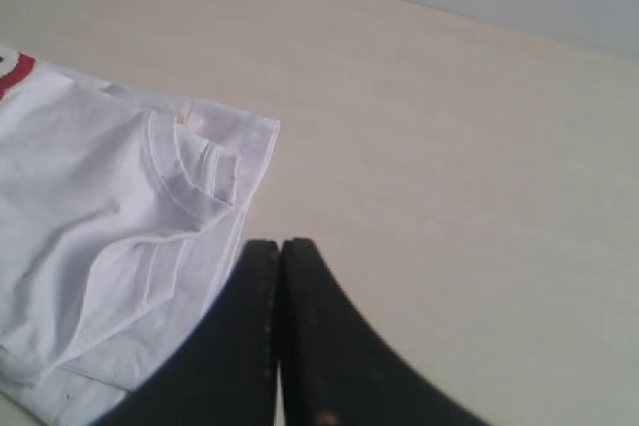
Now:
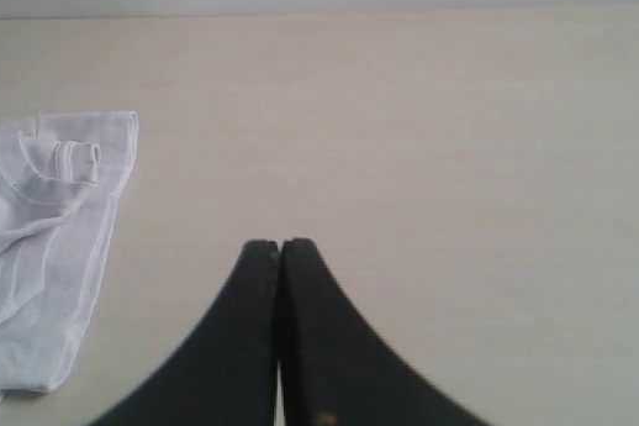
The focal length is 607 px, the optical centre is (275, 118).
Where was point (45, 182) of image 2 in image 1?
[190, 187]
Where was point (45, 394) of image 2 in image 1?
hidden
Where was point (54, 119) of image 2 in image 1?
[205, 105]
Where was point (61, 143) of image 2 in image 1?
[209, 146]
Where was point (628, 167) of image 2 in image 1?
out of view
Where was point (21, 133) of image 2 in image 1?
[176, 120]
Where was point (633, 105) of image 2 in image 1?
out of view
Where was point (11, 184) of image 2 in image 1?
[160, 175]
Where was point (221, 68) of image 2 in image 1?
[366, 72]
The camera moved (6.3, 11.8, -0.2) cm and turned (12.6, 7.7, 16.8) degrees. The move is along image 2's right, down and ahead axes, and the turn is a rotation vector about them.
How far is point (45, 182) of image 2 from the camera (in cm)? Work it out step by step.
Same point in image 1: (190, 187)
Lens distortion: small
Corrected for the turn = (190, 187) rotated by (-12.6, -7.7, -16.8) degrees = (145, 367)
Shift in y = 367 - 182 = 185 px
Pixels from centre = 367 - 118 = 249 px
Depth = (focal length · move down - pixels from centre · move ahead) / shift = (607 · 11.8 - 249 · (-0.2)) / 185 = (7162.6 - (-49.8)) / 185 = 7212.4 / 185 = 39.0 cm
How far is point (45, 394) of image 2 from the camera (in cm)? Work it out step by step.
Same point in image 1: hidden, so can't triangulate
Estimated depth ≈ 30.0 cm
